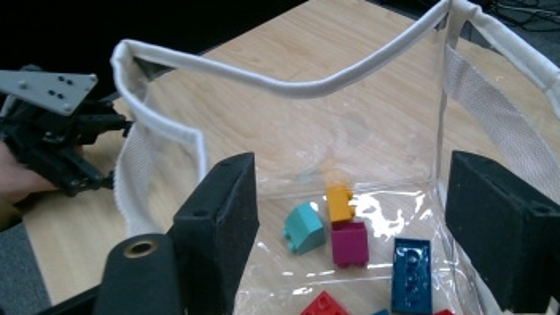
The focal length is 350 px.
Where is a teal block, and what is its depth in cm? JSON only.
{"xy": [303, 229], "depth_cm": 31.0}
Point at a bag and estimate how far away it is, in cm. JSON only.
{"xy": [347, 126], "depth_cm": 42.9}
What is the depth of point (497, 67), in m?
0.477
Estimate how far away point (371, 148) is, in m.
0.401
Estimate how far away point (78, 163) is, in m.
0.343
